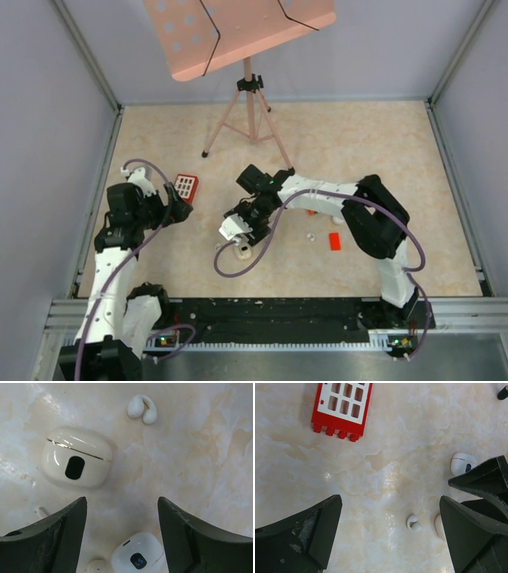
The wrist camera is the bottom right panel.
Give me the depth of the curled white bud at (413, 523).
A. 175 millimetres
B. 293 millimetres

B

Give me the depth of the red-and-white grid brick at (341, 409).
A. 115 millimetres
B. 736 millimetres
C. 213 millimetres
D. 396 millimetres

C

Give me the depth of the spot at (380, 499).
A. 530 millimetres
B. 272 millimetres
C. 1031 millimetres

B

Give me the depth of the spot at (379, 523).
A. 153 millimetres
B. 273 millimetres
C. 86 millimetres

B

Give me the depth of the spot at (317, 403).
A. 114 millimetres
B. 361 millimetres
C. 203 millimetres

C

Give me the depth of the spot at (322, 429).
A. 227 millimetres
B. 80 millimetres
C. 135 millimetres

A

